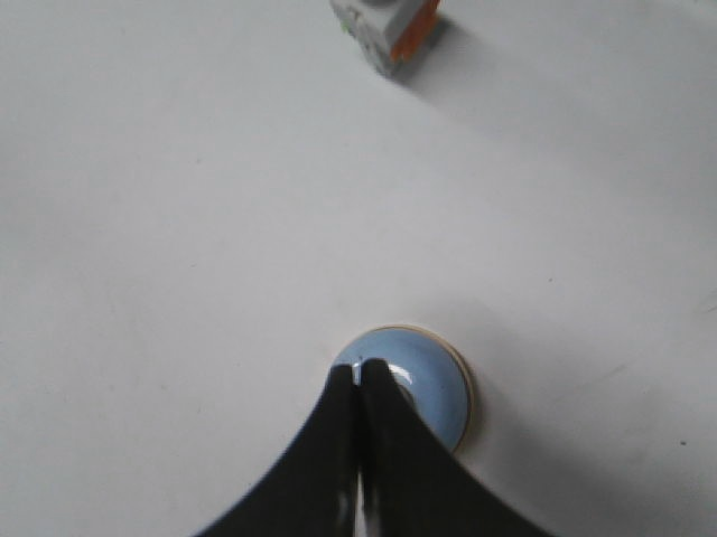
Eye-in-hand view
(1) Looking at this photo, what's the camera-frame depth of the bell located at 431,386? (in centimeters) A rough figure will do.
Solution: 21 centimeters.
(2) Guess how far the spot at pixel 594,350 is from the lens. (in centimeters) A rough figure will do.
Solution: 23 centimeters.
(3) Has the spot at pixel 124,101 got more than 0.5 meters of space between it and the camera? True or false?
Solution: False.
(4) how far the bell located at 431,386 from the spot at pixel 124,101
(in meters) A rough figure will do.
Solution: 0.21 meters.
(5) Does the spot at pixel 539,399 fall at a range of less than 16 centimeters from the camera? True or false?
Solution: False.
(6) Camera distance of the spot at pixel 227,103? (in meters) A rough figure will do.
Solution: 0.28 meters.
